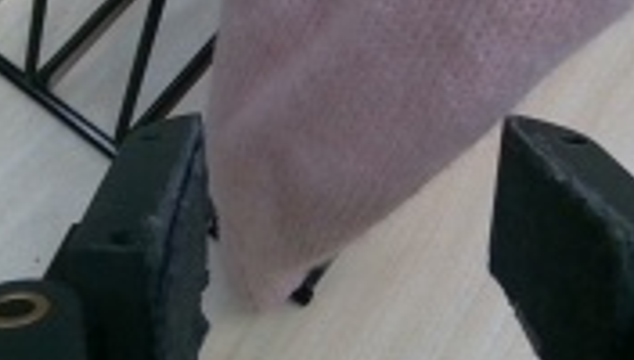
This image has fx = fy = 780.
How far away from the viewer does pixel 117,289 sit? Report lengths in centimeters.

7.4

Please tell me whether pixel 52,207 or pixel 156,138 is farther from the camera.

pixel 52,207

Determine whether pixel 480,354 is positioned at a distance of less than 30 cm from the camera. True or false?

True.

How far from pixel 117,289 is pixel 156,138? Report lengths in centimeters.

2.8

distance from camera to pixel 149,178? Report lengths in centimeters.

8.7

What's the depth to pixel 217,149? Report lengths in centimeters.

13.0

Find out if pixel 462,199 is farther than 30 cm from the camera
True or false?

False.

